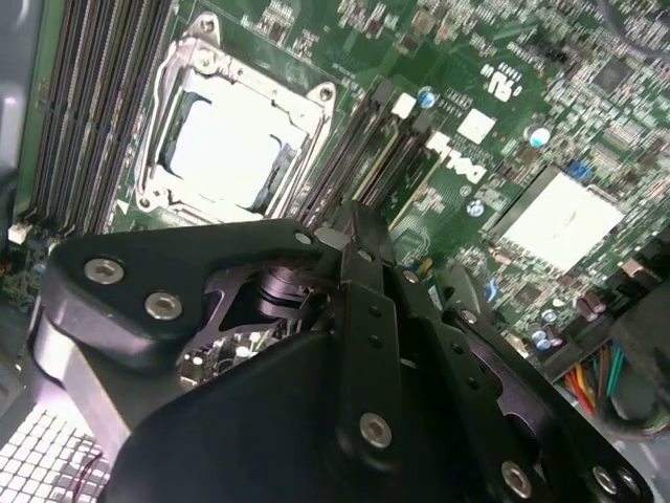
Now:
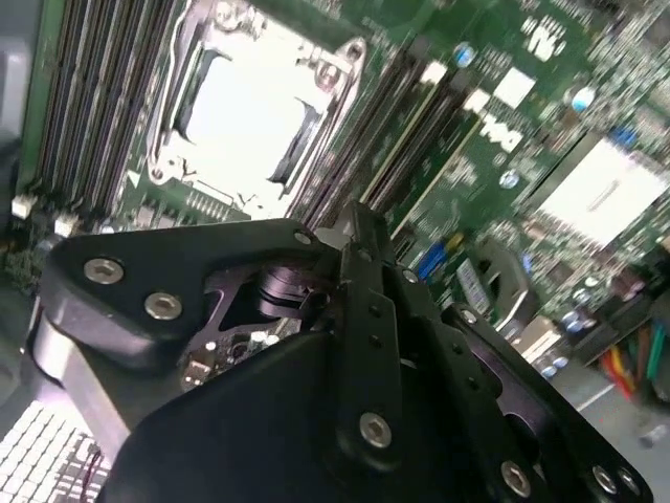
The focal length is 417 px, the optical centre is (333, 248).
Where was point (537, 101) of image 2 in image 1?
[498, 137]
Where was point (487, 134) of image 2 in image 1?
[453, 167]
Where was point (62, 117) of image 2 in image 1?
[55, 151]
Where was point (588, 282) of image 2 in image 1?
[555, 303]
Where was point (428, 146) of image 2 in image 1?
[396, 180]
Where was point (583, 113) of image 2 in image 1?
[542, 149]
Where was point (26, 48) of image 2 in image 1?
[21, 90]
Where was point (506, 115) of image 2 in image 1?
[469, 151]
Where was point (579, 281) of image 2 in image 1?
[546, 302]
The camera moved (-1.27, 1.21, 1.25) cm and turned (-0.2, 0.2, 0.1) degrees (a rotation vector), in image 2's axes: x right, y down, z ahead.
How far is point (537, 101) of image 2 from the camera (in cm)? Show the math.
Same point in image 1: (498, 137)
Lens distortion: small
Without the rotation = (498, 137) rotated by (0.2, -0.2, -0.1) degrees = (496, 135)
Disparity in x = 496 − 537 = -41 px
Pixels from centre = 496 − 333 = 163 px
Depth = (focal length × move right − pixels from centre × move ahead) ÷ disparity = (417 × (-1.27) − 163 × 1.25) ÷ (-41) = (-529.59 − 203.75) ÷ (-41) = -733.34 ÷ (-41) = 17.9 cm
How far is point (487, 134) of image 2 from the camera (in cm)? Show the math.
Same point in image 1: (453, 167)
Lens distortion: small
Without the rotation = (453, 167) rotated by (0.2, -0.2, -0.1) degrees = (451, 165)
Disparity in x = 451 − 487 = -36 px
Pixels from centre = 451 − 333 = 118 px
Depth = (focal length × move right − pixels from centre × move ahead) ÷ disparity = (417 × (-1.27) − 118 × 1.25) ÷ (-36) = (-529.59 − 147.5) ÷ (-36) = -677.09 ÷ (-36) = 18.8 cm
